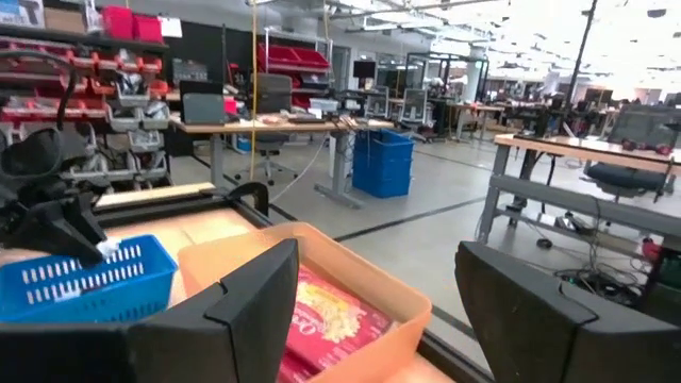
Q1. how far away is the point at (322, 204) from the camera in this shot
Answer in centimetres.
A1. 308.1 centimetres

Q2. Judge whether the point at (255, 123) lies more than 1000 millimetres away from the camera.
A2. Yes

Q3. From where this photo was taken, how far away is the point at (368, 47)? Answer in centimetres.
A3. 532.9 centimetres

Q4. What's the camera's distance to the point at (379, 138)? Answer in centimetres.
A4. 338.6 centimetres

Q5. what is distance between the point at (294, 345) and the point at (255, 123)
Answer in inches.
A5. 84.2 inches

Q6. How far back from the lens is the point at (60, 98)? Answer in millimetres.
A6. 1745 millimetres

